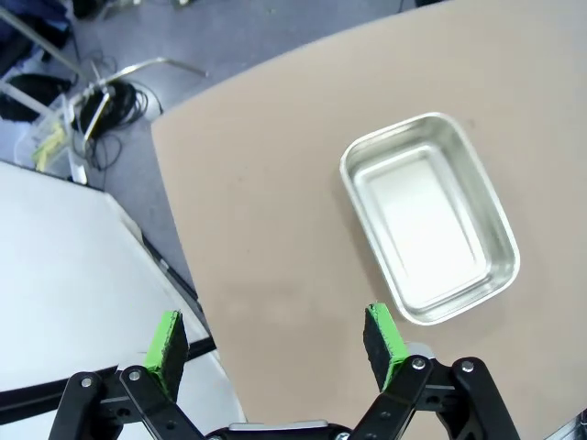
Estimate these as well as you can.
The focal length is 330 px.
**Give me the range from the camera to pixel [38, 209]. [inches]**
43.4 inches

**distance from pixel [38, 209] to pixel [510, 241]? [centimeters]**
149.3 centimeters

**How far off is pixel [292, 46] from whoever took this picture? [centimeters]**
171.5 centimeters

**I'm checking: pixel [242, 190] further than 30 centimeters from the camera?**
yep

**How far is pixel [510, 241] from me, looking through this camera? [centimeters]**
26.2 centimeters

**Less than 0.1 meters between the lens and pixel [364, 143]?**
nope

